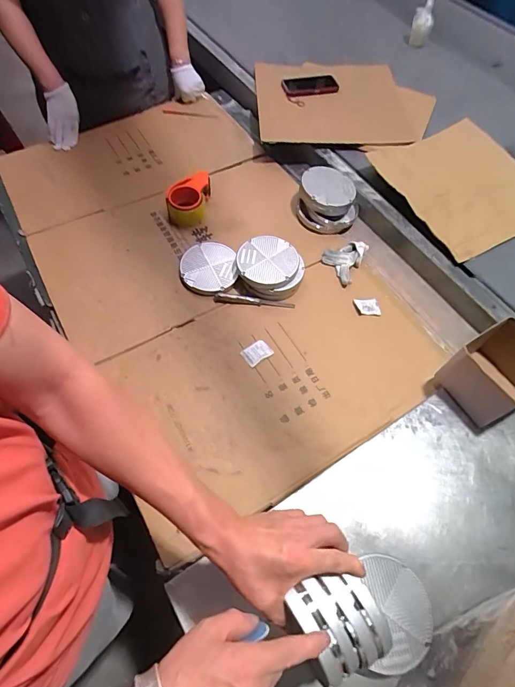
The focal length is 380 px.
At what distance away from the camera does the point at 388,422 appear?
725mm

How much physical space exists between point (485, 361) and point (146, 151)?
0.96m

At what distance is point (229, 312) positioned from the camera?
2.675ft

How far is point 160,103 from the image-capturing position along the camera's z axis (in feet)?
3.64

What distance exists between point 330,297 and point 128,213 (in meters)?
0.52

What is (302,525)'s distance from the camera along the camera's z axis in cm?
42.1

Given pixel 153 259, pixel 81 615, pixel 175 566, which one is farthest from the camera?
pixel 153 259

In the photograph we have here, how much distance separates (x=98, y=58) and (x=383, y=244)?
32.85 inches

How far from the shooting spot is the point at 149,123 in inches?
41.67

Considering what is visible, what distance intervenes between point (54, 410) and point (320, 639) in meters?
0.33

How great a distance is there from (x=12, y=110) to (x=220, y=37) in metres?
0.81

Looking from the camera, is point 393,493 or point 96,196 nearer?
point 393,493

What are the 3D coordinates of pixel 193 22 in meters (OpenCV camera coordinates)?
(-0.193, -0.964, 1.150)

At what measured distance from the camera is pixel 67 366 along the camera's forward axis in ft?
1.18

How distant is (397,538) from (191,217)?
0.76 m

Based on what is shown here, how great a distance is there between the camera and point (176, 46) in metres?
1.00

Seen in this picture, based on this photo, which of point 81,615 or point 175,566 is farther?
point 175,566

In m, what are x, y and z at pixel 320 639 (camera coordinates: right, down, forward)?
(0.058, 0.269, 0.348)

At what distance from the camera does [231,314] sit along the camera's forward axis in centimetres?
81.3

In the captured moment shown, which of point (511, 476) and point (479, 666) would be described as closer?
point (479, 666)

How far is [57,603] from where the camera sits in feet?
1.23

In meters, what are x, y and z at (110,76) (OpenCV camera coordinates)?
(-0.374, -0.676, 0.969)

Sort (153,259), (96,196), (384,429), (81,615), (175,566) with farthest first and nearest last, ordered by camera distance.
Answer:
(96,196) → (153,259) → (384,429) → (175,566) → (81,615)
